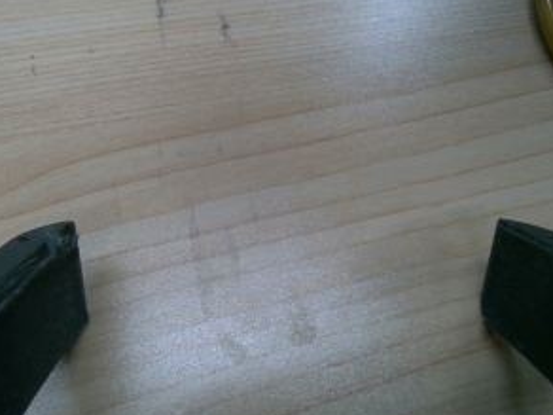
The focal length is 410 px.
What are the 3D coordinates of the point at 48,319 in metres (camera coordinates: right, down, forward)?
(-0.042, 0.021, 0.071)

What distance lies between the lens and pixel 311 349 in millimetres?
103

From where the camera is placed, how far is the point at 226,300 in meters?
0.107

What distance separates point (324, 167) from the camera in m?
0.128

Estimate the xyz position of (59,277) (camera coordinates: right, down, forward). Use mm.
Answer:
(-42, 13, 75)

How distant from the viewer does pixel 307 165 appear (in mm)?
128

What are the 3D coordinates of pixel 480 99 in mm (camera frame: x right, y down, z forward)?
(69, -37, 146)

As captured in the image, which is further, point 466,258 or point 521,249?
point 466,258

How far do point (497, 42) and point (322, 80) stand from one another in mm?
70

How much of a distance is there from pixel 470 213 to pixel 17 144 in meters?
0.139

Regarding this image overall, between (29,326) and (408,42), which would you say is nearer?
(29,326)

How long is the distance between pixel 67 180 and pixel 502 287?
11.5 centimetres

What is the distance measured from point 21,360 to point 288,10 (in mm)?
147

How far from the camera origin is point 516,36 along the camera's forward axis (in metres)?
0.162

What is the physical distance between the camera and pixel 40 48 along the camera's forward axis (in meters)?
0.140

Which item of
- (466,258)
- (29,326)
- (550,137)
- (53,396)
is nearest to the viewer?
(29,326)

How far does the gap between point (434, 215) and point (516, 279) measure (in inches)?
1.79

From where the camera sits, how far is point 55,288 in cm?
7.3

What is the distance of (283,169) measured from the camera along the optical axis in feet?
0.415

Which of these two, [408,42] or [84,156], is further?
[408,42]

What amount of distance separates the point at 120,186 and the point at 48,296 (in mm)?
53

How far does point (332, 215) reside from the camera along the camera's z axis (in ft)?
0.397

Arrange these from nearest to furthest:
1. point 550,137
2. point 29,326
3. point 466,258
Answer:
point 29,326, point 466,258, point 550,137
